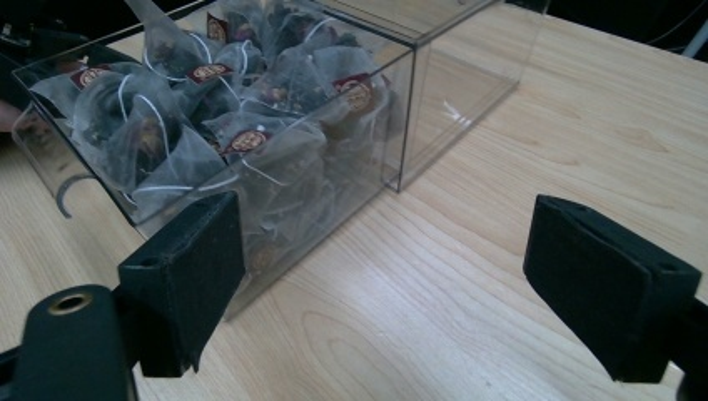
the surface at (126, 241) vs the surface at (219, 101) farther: the surface at (126, 241)
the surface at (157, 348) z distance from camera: 3 in
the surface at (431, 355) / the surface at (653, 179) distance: 9 in
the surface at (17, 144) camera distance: 12 in
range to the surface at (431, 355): 7 in
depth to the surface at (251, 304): 8 in
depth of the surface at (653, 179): 10 in
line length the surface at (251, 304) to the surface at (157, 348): 6 in
